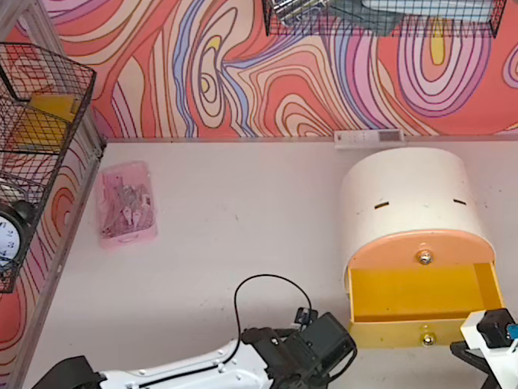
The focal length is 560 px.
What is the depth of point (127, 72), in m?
1.126
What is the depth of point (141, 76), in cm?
113.2
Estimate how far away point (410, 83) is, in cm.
116.4
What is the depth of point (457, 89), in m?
1.175
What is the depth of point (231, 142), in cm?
125.8
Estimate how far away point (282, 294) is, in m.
0.812
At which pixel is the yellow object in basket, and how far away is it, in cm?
(44, 124), 79.6 cm
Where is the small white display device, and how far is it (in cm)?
(342, 140), 121.4 cm
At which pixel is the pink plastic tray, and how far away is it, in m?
(127, 217), 1.073 m
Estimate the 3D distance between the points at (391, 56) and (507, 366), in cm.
70.1
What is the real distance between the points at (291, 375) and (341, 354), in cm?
11.0
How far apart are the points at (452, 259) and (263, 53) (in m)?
0.565
